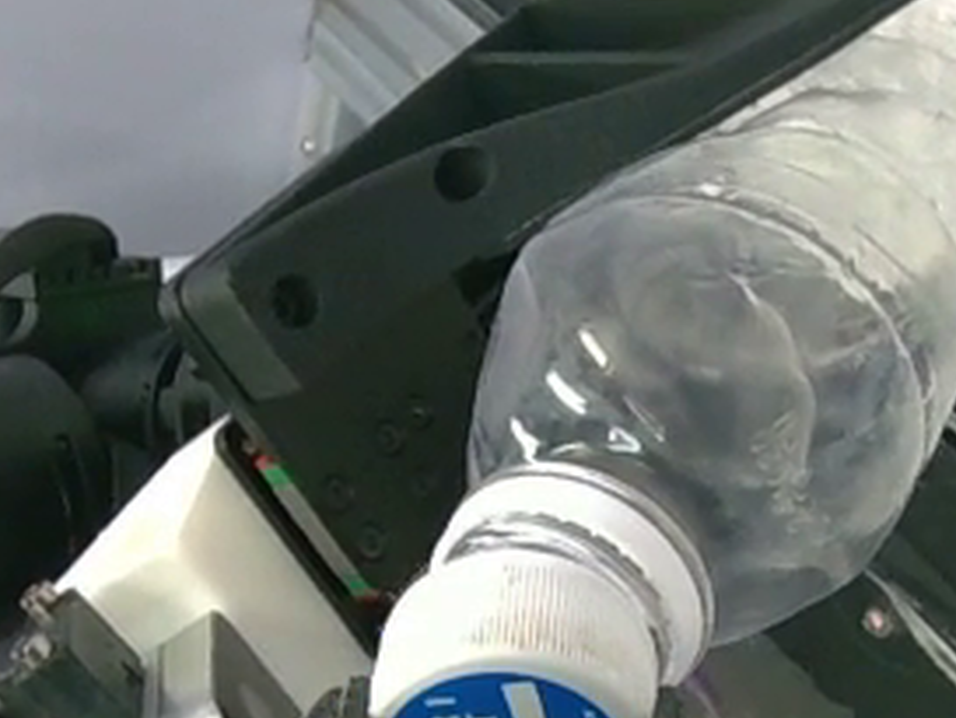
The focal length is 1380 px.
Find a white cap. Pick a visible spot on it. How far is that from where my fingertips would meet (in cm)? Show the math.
Where the fingertips would meet: pixel (531, 715), depth ≈ 14.9 cm
White cap: pixel (523, 667), depth ≈ 12.5 cm
Ahead = object depth - fingertip depth = 12.5 - 14.9 = -2.4 cm
Right of the fingertips ≈ 0.0 cm
Down from the fingertips ≈ -0.8 cm
Straight-line distance = sqrt(ahead^2 + right^2 + down^2) = sqrt((-2.4)^2 + 0.0^2 + (-0.8)^2) = 2.5 cm
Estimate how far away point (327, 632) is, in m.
0.226
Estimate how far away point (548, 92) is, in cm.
23.2
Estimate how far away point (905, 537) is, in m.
0.507
